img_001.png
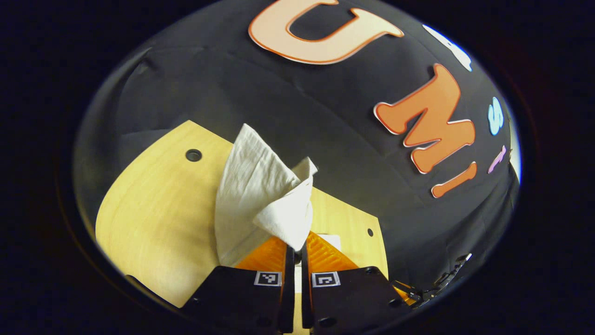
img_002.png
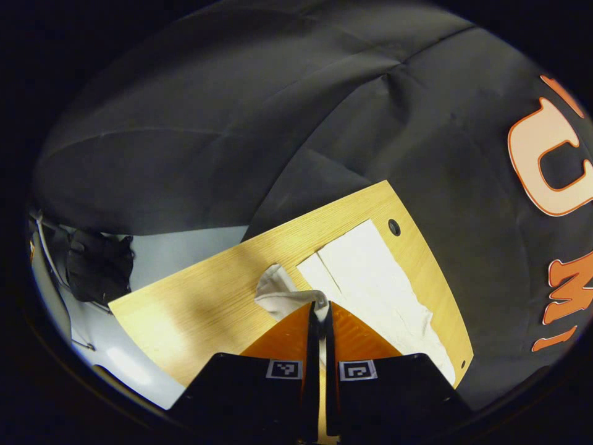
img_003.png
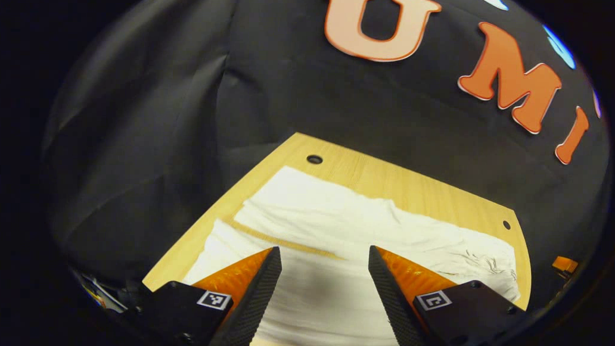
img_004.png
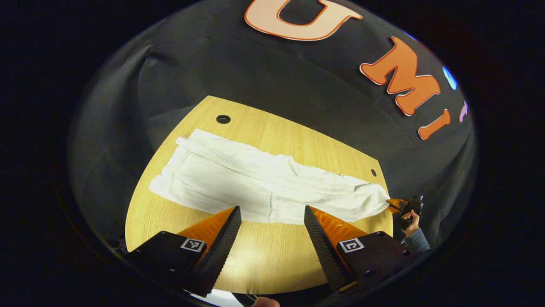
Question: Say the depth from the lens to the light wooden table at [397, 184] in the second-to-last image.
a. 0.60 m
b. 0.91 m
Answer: a

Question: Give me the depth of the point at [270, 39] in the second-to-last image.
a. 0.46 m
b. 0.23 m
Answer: a

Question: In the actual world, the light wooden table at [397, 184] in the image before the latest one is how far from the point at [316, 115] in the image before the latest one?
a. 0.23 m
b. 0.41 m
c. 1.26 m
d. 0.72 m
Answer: b

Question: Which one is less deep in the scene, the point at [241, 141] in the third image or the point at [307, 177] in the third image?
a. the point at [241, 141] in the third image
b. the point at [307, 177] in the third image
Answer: b

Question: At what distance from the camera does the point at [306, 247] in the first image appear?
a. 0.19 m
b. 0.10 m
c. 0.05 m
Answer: b

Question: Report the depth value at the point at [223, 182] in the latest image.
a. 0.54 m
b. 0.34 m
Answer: b

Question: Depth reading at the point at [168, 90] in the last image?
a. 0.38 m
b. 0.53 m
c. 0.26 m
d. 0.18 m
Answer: a

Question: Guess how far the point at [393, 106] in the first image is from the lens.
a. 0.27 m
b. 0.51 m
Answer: a

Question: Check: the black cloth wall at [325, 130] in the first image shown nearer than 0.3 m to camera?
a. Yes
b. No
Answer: b

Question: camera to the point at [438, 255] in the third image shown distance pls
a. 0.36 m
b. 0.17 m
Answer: a

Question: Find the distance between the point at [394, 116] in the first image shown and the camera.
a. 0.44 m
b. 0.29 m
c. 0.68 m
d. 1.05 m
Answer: b

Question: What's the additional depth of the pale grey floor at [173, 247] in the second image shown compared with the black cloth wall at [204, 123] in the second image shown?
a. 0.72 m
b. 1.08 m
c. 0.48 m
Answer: c

